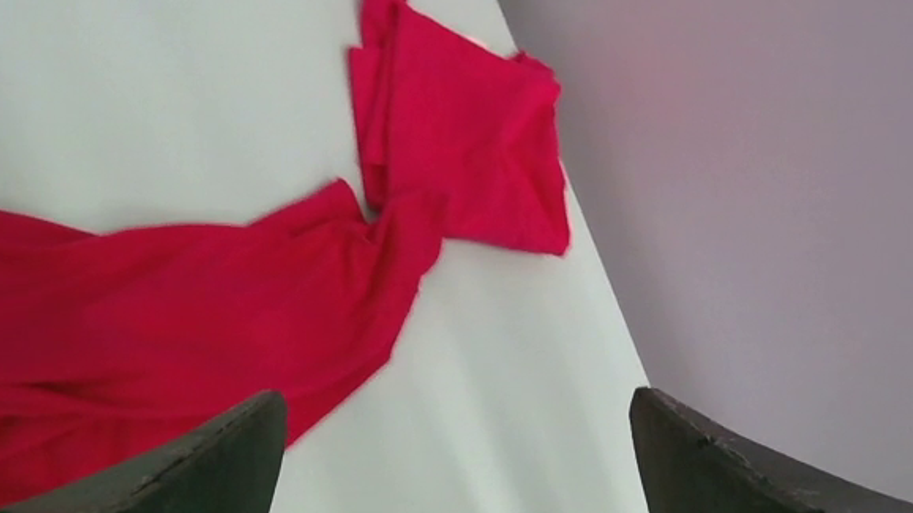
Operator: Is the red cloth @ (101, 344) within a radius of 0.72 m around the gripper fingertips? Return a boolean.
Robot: true
